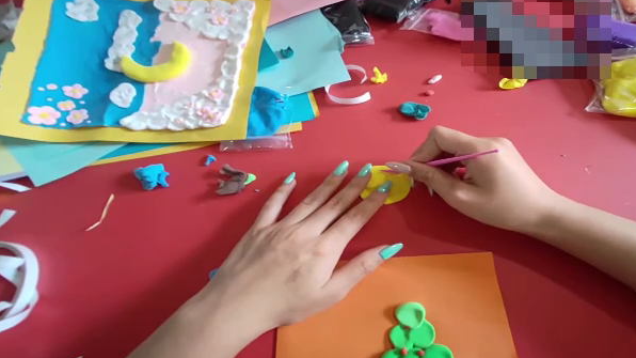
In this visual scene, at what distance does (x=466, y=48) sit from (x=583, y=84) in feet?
0.396

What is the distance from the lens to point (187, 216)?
28.8 centimetres

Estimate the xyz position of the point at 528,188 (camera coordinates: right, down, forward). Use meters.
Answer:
(0.126, 0.008, 0.183)

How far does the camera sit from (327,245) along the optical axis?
0.224m

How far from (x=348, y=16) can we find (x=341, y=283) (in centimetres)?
33.4

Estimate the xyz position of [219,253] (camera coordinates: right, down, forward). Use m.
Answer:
(-0.069, 0.072, 0.262)

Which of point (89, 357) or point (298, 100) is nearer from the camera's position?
point (89, 357)

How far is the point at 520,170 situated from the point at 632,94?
0.171 metres

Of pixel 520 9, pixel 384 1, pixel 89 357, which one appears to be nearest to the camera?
pixel 89 357

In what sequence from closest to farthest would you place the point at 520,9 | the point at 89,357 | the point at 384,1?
the point at 89,357
the point at 520,9
the point at 384,1

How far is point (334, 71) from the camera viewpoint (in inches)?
12.56

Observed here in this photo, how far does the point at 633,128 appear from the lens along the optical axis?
0.241 metres

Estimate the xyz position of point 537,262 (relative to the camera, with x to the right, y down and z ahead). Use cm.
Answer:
(15.1, 7.6, 20.9)

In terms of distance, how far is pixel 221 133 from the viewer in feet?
1.017

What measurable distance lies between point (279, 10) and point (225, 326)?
0.377 m

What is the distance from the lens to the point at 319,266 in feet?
0.710

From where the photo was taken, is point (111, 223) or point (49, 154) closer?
point (111, 223)

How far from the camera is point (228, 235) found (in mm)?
270

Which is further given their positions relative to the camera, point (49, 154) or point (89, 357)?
point (49, 154)

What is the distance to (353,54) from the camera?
0.345 metres

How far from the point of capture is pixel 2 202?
34.4 cm

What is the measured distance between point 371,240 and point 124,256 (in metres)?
0.186

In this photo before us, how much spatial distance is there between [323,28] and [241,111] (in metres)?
0.145
